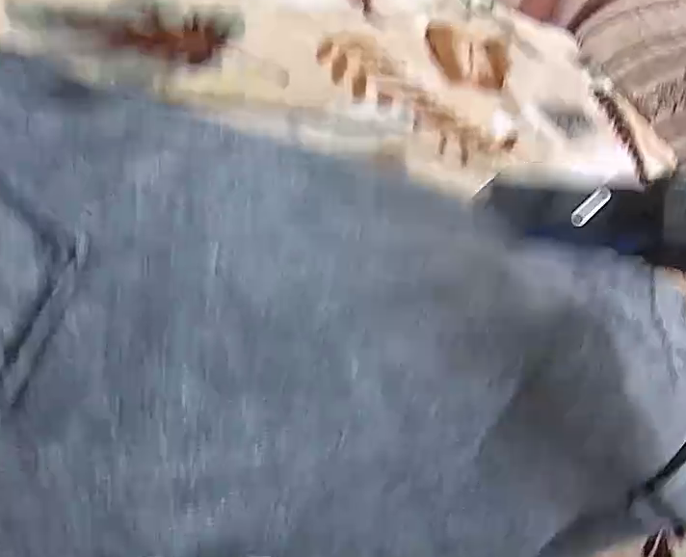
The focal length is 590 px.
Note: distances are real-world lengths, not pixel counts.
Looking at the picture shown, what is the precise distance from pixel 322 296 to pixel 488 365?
7.0cm

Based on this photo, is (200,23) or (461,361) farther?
(200,23)

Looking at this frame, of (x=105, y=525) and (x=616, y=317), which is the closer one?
(x=105, y=525)

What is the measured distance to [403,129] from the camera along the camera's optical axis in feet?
1.139

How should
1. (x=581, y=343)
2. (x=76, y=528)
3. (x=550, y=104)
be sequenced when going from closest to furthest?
(x=76, y=528) < (x=581, y=343) < (x=550, y=104)

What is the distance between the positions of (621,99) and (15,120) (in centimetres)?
80.1

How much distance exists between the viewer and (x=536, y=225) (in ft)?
0.634

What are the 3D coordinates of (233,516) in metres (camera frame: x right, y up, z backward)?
(-0.025, -0.057, -0.132)

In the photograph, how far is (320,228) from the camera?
0.213 meters

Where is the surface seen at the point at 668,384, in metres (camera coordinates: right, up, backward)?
(0.190, -0.047, -0.301)

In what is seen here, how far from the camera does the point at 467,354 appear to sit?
8.34 inches

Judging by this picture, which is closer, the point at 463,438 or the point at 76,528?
the point at 76,528

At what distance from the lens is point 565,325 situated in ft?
0.849

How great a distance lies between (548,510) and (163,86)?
0.241 meters

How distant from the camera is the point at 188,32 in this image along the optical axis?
1.048ft

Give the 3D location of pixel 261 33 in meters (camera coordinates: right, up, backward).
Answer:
(-0.043, 0.160, -0.358)

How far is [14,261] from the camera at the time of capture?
144 millimetres

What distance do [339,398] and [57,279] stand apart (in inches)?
3.44

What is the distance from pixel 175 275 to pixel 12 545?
0.092 metres

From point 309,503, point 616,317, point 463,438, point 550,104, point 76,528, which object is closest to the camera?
point 76,528

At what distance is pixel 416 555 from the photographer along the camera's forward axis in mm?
151

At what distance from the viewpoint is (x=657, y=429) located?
10.21 inches

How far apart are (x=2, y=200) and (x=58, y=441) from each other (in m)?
0.078
